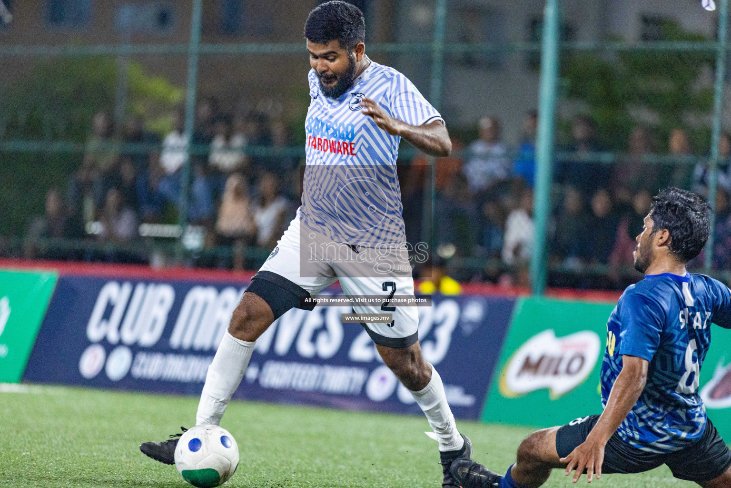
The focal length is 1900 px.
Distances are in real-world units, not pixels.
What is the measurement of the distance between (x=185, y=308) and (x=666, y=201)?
1119cm

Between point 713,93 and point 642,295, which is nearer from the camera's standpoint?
point 642,295

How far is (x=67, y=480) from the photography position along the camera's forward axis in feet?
30.2

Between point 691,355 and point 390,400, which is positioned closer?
point 691,355

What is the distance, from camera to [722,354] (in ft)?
48.8

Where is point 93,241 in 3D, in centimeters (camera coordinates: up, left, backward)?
(3, 320, -2236)

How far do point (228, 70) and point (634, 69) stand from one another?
22.2 m

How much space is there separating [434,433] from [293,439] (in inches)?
129

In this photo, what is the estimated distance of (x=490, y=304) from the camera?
56.0 ft

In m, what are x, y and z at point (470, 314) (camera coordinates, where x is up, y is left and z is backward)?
(-0.63, -0.95, -17.06)

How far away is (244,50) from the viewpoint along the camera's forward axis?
69.7 ft

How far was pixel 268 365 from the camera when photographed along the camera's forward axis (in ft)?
58.8

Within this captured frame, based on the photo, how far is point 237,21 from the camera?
43125mm

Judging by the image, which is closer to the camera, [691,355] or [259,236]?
[691,355]

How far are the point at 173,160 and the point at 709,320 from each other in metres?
14.4

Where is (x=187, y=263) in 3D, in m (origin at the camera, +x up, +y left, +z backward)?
(-0.21, 1.97, -20.97)

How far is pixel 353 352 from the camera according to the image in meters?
17.5

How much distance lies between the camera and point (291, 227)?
10.1m

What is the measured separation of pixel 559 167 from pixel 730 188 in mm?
2647

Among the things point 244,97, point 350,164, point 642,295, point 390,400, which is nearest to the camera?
point 642,295

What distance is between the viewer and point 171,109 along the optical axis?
108ft

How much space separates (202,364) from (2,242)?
20.6ft

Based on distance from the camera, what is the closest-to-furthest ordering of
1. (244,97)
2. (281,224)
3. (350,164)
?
1. (350,164)
2. (281,224)
3. (244,97)
